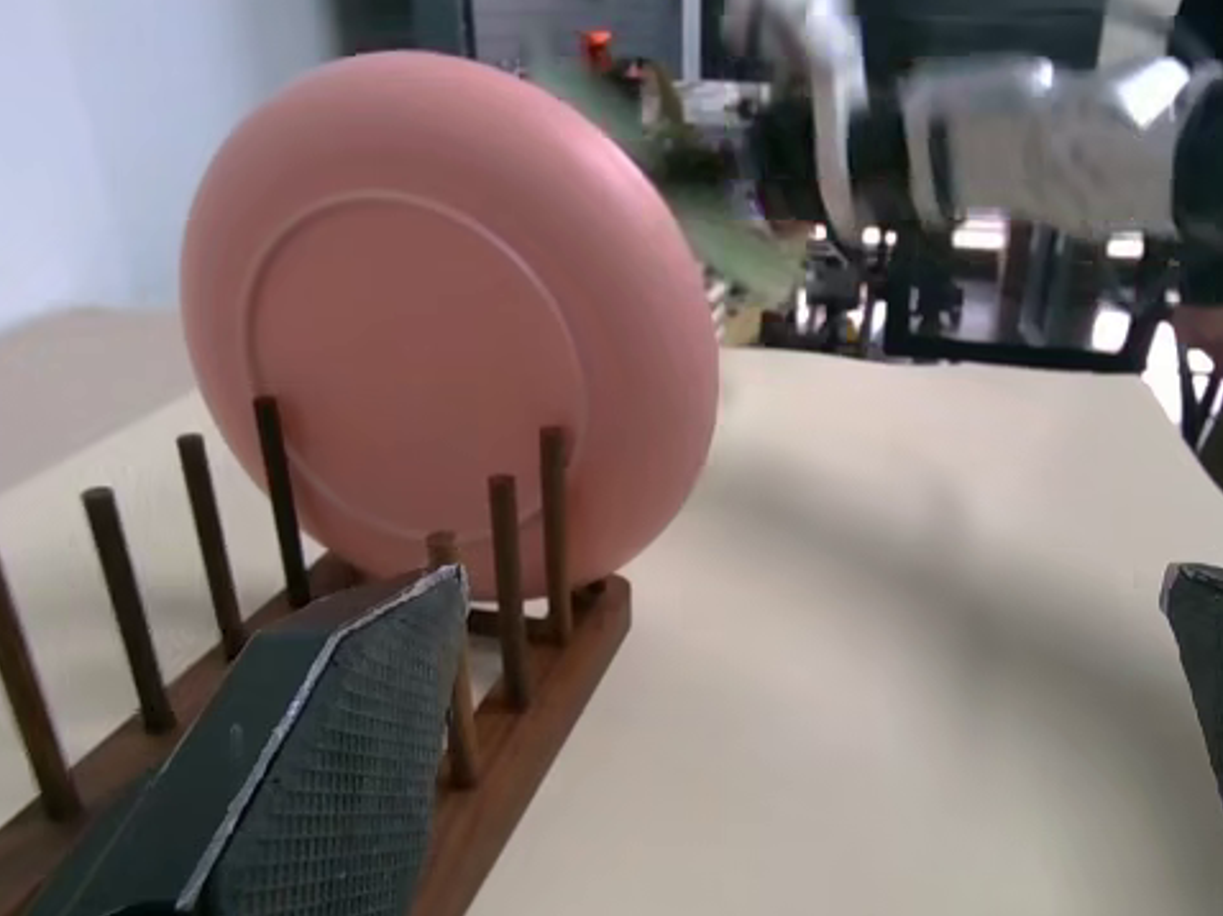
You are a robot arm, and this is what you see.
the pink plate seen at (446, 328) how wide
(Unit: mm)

roughly 188 millimetres

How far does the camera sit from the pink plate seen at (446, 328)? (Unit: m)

It's about 0.315 metres away.

